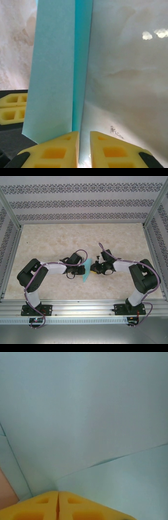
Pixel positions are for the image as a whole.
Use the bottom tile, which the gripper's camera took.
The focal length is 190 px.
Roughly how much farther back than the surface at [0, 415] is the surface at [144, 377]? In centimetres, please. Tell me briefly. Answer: The gap is 4.5 cm.
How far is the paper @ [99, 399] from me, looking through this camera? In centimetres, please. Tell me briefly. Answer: Close to 10.0 cm.
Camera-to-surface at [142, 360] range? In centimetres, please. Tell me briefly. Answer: Roughly 11.5 cm from the viewpoint.
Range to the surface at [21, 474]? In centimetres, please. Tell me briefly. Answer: Approximately 8.3 cm.
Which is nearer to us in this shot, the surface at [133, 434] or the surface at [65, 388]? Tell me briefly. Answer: Looks like the surface at [65, 388].
